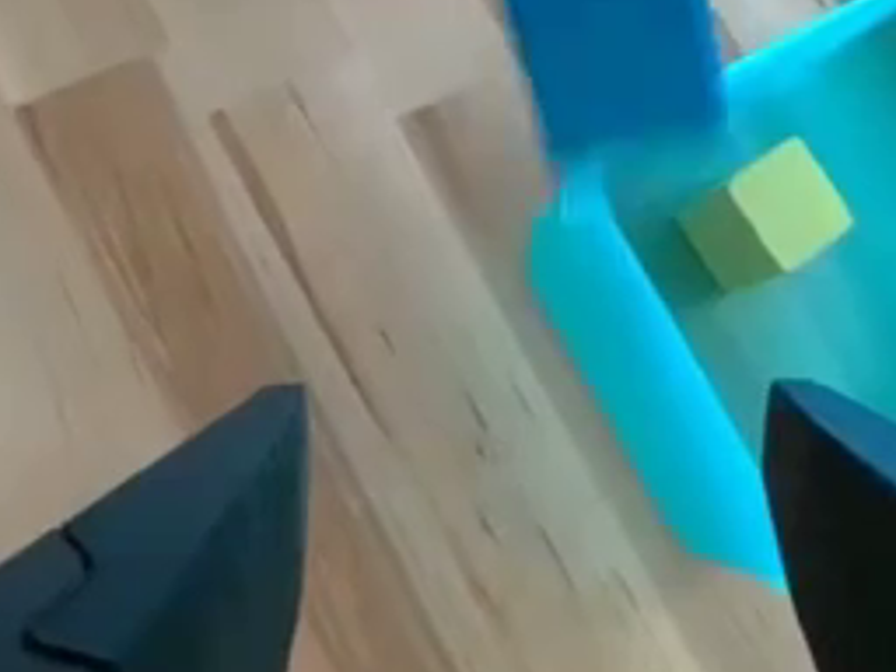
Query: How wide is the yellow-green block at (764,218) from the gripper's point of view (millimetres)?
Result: 30 millimetres
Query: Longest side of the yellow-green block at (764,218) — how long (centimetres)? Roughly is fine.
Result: 4 centimetres
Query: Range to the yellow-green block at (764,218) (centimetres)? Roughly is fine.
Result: 31 centimetres
